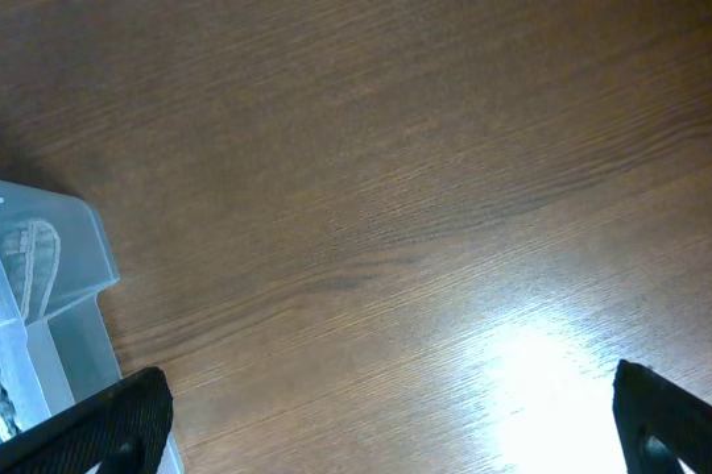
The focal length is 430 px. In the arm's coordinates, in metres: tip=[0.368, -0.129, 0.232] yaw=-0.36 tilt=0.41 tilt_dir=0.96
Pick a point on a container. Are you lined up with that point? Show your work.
Container: pixel (54, 354)
Spot straight below the gripper: (343, 270)
Error right in the picture ≈ -0.145 m
Error up in the picture ≈ -0.028 m
Picture right, in the arm's axes = (cos(yaw), sin(yaw)) = (cos(-0.36), sin(-0.36)) = (0.936, -0.352)
Picture up, in the arm's axes = (-sin(yaw), cos(yaw)) = (0.352, 0.936)
Move = error right × picture right + error up × picture up = -0.145 × (0.936, -0.352) + (-0.028) × (0.352, 0.936) = (-0.146, 0.025) m
Goal = tip + move = (0.368, -0.129) + (-0.146, 0.025) = (0.222, -0.104) m
Distance to move = √((-0.146)² + 0.025²) = 0.148 m
Lined up (within 0.02 m)? 0.148 ≥ 0.02, so no
